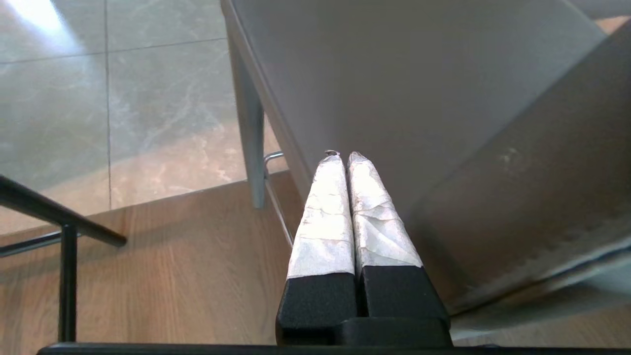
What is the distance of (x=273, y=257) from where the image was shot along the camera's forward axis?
0.776 metres

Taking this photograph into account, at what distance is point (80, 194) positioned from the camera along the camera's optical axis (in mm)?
797

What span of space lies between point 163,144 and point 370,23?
77.5 centimetres

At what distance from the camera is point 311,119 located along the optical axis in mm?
238

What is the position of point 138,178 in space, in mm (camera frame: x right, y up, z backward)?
(-475, 4, -838)

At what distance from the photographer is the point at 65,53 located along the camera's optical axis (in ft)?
3.399

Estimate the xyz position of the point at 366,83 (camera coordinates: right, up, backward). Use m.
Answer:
(0.039, 0.078, -0.257)

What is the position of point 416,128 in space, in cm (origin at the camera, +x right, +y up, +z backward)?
(7.3, 3.8, -23.5)

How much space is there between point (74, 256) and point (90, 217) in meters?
0.266

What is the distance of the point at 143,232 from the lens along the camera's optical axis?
30.20 inches

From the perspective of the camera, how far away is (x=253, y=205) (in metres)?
0.836

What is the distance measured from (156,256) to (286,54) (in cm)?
65.2

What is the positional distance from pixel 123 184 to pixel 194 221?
21.9 centimetres

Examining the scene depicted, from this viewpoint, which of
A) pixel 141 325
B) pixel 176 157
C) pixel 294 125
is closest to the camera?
pixel 294 125

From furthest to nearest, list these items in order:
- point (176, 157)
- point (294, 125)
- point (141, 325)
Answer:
point (176, 157), point (141, 325), point (294, 125)

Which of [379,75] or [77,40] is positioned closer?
[379,75]

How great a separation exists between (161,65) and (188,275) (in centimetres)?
72.1

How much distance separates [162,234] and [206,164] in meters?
0.220

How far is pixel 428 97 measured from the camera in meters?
0.252

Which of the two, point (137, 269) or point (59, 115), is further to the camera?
point (59, 115)

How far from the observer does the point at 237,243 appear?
781mm

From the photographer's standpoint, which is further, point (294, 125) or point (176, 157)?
point (176, 157)

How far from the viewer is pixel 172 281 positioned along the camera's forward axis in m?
0.718
